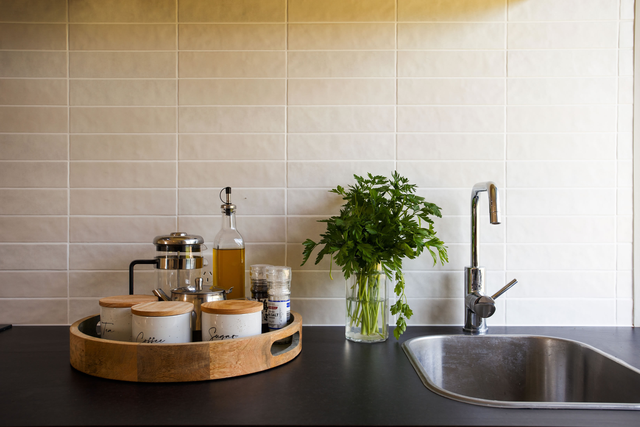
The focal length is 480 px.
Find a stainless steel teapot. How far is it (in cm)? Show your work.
Position in the image: (195, 299)
Edges: (153, 294), (225, 299)
Span in pixels = sqrt((225 - 153)^2 + (299 - 294)^2) = 72 px
Real span ≈ 12.0 cm
Depth = focal length * real span / span in pixels = 480 * 12.0 / 72 = 80.0 cm
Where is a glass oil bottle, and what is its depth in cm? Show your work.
Position in the image: (229, 252)
Edges: (226, 187), (230, 298)
Span in pixels = sqrt((230 - 226)^2 + (298 - 187)^2) = 111 px
Real span ≈ 21.0 cm
Depth = focal length * real span / span in pixels = 480 * 21.0 / 111 = 90.8 cm
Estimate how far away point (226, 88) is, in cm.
102.4
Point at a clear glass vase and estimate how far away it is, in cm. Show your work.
Position in the image: (367, 306)
Edges: (366, 342), (370, 268)
Span in pixels = sqrt((370 - 366)^2 + (342 - 268)^2) = 74 px
Real span ≈ 13.6 cm
Depth = focal length * real span / span in pixels = 480 * 13.6 / 74 = 88.2 cm
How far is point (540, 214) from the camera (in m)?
1.024
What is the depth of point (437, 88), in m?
1.024
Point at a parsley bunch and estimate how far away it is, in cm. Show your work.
Position in the image: (380, 233)
Edges: (353, 175), (412, 313)
Span in pixels = sqrt((412 - 353)^2 + (313 - 175)^2) = 150 px
Real span ≈ 26.9 cm
Depth = focal length * real span / span in pixels = 480 * 26.9 / 150 = 86.1 cm
